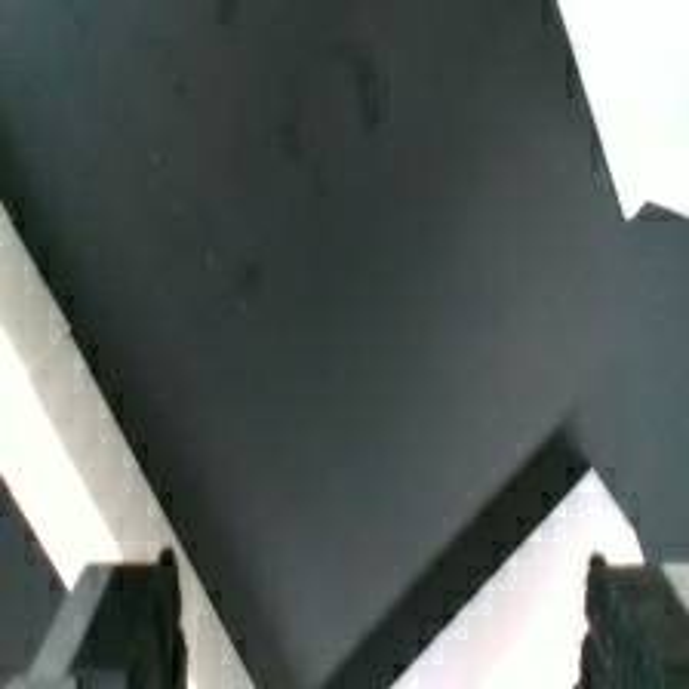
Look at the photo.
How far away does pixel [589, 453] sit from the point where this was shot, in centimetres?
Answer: 20.7
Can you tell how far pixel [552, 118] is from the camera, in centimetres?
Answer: 18.4
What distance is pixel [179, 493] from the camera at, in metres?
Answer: 0.201
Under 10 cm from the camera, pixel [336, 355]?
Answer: No
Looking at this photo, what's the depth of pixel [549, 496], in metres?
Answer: 0.210
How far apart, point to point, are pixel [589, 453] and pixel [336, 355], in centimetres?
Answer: 11.0
